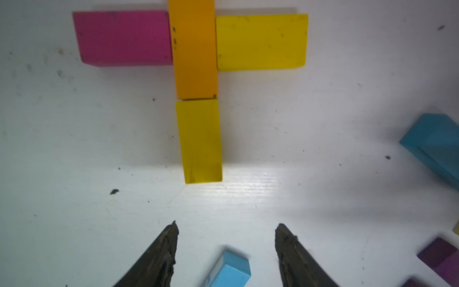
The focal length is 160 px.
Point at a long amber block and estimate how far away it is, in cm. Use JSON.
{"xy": [195, 37], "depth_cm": 10.6}
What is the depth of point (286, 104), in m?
0.129
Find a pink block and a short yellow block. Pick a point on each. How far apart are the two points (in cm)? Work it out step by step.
Pink block: at (124, 38), depth ≈ 10.5 cm
Short yellow block: at (201, 142), depth ≈ 12.1 cm
Difference in the image plane ≈ 8.0 cm
Depth difference = 12.1 − 10.5 = 1.6 cm
Straight-line distance = √(difference in the image plane² + depth difference²) = √(8.0² + 1.6²) = 8.2 cm
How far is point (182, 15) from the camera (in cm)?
10.3
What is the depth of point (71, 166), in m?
0.138
